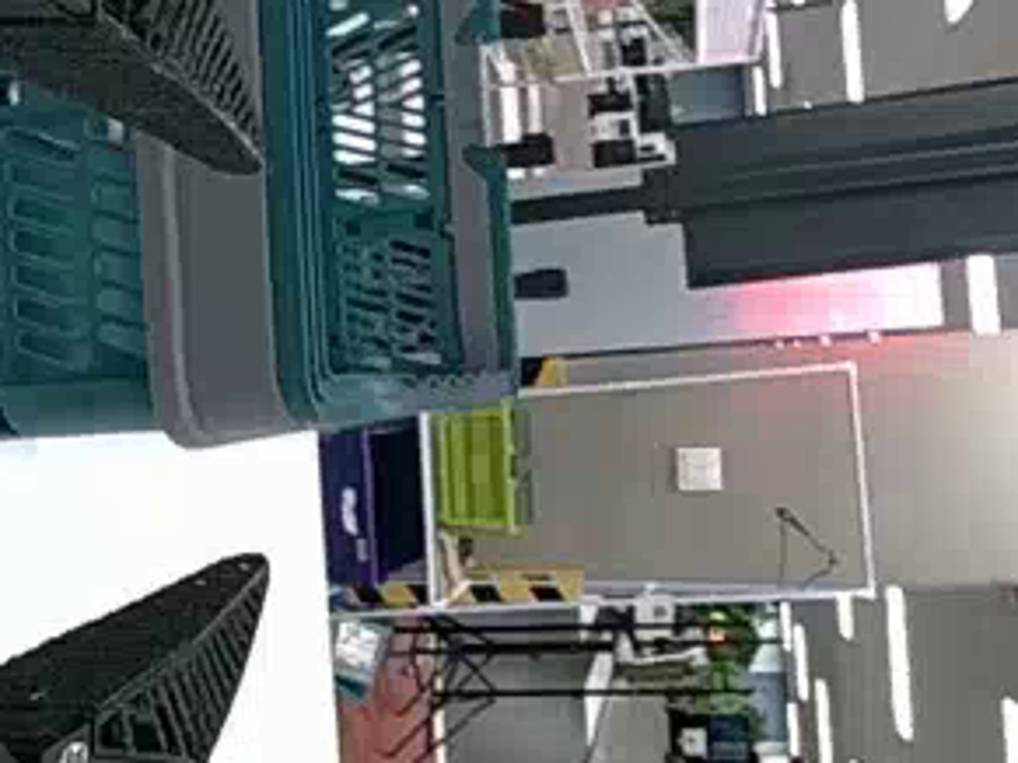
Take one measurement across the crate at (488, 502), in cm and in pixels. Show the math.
True size ≈ 23.0 cm
Edges: (440, 472), (527, 468)
Size in pixels = sqrt((527 - 440)^2 + (472 - 468)^2) = 87 px
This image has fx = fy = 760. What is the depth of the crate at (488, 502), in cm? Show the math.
Depth = focal length * true size / size in pixels = 760 * 23.0 / 87 = 200.9 cm
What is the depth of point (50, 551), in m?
0.44
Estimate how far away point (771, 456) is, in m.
2.16
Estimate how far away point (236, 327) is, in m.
0.26
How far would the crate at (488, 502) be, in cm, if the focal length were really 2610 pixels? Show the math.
Depth = focal length * true size / size in pixels = 2610 * 23.0 / 87 = 690.0 cm
